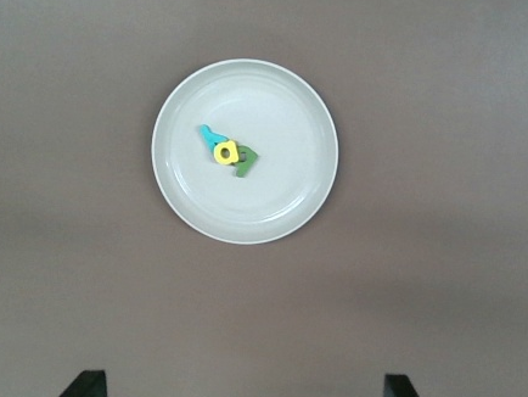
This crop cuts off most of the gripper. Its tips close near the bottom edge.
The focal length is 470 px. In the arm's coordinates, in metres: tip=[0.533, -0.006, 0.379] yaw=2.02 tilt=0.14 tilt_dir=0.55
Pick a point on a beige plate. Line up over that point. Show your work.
Beige plate: pixel (284, 115)
Where the gripper would land: (262, 182)
Gap right in the picture ≈ 0.024 m
Gap up in the picture ≈ 0.074 m
Picture right, in the arm's axes = (cos(yaw), sin(yaw)) = (cos(2.02), sin(2.02)) = (-0.434, 0.901)
Picture up, in the arm's axes = (-sin(yaw), cos(yaw)) = (-0.901, -0.434)
Move = gap right · picture right + gap up · picture up = 0.024 · (-0.434, 0.901) + 0.074 · (-0.901, -0.434) = (-0.077, -0.010) m
Goal = tip + move = (0.533, -0.006) + (-0.077, -0.010) = (0.456, -0.016) m
Distance to move = √((-0.077)² + (-0.010)²) = 0.078 m
Lined up before the move (within 0.02 m)? 0.078 ≥ 0.02, so no
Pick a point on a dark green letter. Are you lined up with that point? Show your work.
Dark green letter: pixel (248, 166)
Where the gripper would land: (262, 182)
Gap right in the picture ≈ -0.015 m
Gap up in the picture ≈ 0.018 m
Picture right, in the arm's axes = (cos(yaw), sin(yaw)) = (cos(2.02), sin(2.02)) = (-0.434, 0.901)
Picture up, in the arm's axes = (-sin(yaw), cos(yaw)) = (-0.901, -0.434)
Move = gap right · picture right + gap up · picture up = -0.015 · (-0.434, 0.901) + 0.018 · (-0.901, -0.434) = (-0.010, -0.021) m
Goal = tip + move = (0.533, -0.006) + (-0.010, -0.021) = (0.523, -0.027) m
Distance to move = √((-0.010)² + (-0.021)²) = 0.023 m
Lined up (within 0.02 m)? 0.023 ≥ 0.02, so no
